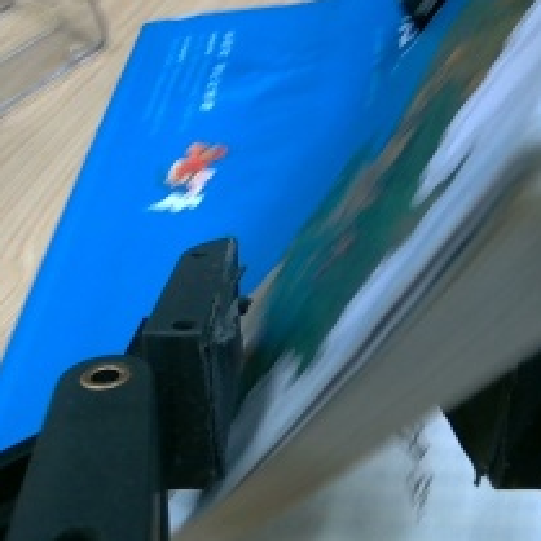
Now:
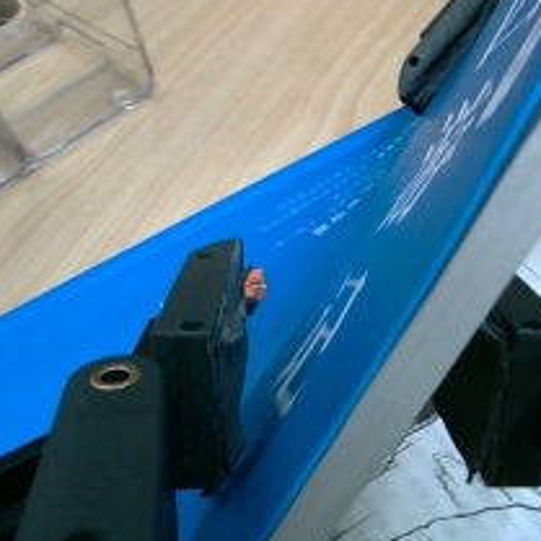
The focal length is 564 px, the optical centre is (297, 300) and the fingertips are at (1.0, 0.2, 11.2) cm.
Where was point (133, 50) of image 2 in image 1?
[86, 9]
